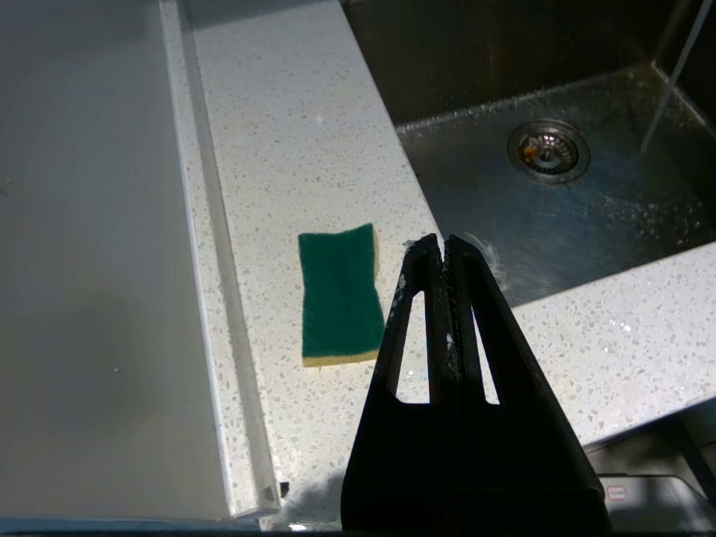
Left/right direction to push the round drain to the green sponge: left.
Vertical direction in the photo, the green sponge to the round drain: up.
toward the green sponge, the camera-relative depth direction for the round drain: closer
